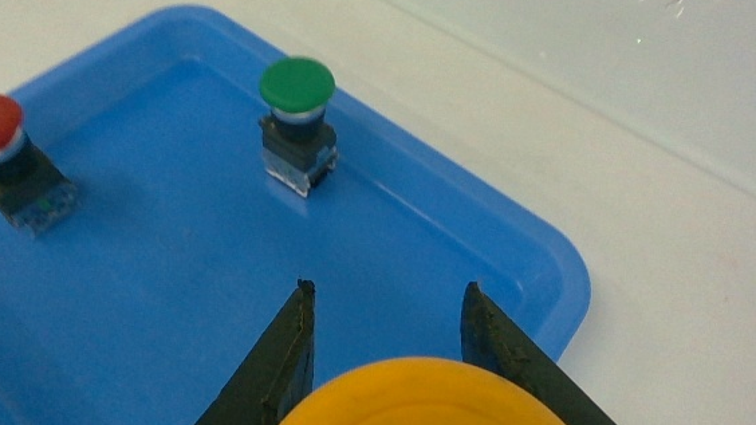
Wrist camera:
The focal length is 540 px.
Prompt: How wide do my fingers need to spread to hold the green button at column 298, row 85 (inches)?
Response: about 1.4 in

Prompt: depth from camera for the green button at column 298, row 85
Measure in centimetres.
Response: about 26.3 cm

